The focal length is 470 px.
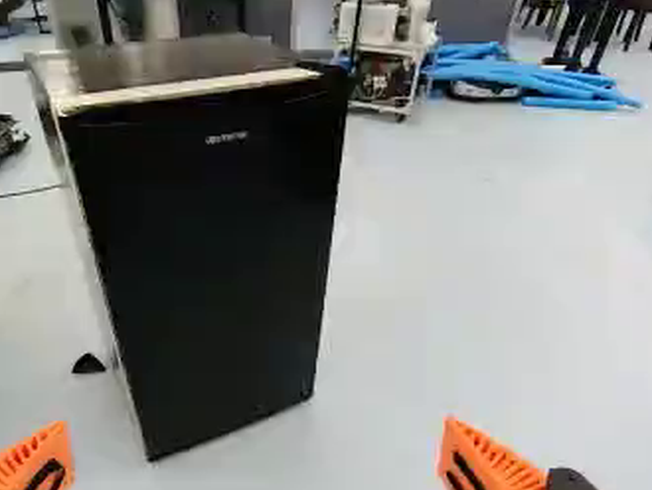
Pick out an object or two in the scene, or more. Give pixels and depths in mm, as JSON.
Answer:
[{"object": "black fridge", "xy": [220, 259], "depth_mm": 845}, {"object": "small black wedge", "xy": [89, 362], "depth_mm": 1256}]

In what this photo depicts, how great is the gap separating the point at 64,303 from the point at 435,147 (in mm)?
2219

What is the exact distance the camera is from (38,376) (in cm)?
119.9

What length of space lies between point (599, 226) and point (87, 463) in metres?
2.226

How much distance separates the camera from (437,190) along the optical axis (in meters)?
2.451

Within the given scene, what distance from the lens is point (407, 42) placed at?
125.37 inches

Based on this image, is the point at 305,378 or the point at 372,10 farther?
the point at 372,10

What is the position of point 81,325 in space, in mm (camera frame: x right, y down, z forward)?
(-781, 249, 1402)

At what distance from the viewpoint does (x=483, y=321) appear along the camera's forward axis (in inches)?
63.51

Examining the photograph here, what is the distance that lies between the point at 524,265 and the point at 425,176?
32.25 inches

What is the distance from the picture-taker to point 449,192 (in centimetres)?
244.1

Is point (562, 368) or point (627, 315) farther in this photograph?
point (627, 315)

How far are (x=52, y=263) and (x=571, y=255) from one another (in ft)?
6.612

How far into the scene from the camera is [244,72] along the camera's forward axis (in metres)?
0.816

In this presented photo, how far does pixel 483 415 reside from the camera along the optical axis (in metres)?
1.259

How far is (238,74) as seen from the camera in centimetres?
80.4

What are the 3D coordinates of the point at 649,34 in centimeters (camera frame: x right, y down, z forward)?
(360.7, -231.5, 635.9)

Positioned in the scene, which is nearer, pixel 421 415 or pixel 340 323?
pixel 421 415
